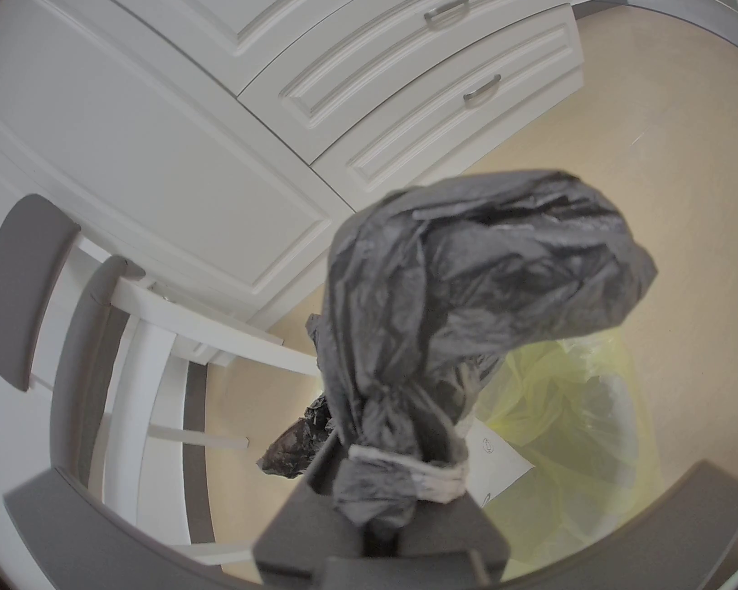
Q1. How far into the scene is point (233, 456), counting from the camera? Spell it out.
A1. sixty-one centimetres

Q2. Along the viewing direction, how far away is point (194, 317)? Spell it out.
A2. twenty centimetres

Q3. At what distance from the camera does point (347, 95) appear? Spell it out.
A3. thirty-three centimetres

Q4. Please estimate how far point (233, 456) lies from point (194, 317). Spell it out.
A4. seventy centimetres

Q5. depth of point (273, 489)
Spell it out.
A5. forty-seven centimetres

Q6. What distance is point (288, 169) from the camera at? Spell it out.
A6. forty-one centimetres

